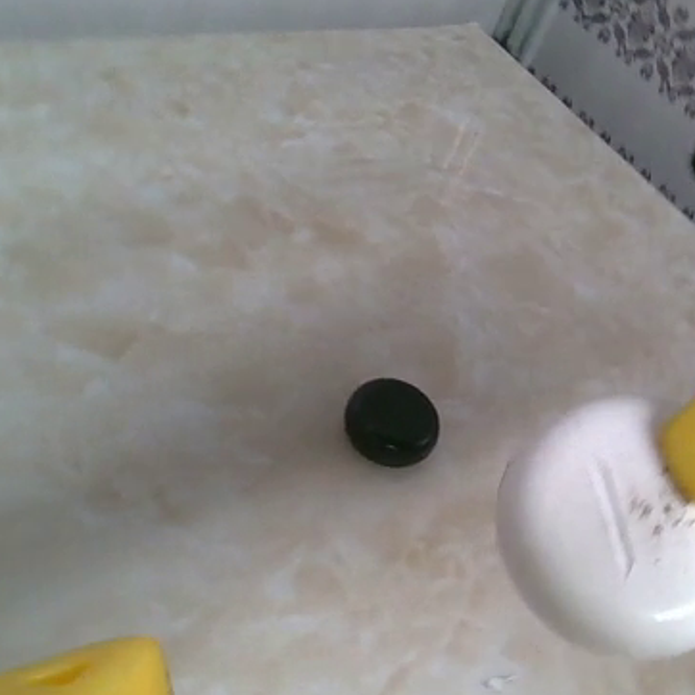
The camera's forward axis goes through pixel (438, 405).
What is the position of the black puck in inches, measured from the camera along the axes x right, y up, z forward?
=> (-0.9, -0.3, 14.8)
